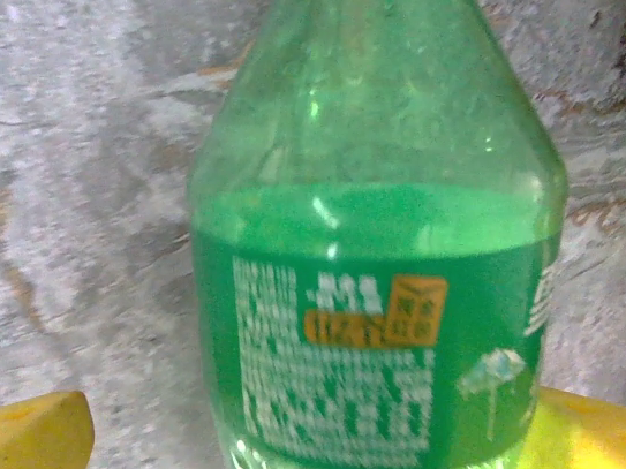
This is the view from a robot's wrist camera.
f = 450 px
For this image, is pixel (589,444) less than 12 centimetres away from the camera? yes
Measure pixel (120,315) to the green bottle located at (374,309), straight line. 7.8 centimetres
distance from pixel (378,52) to pixel (196,145)? 4.5 centimetres
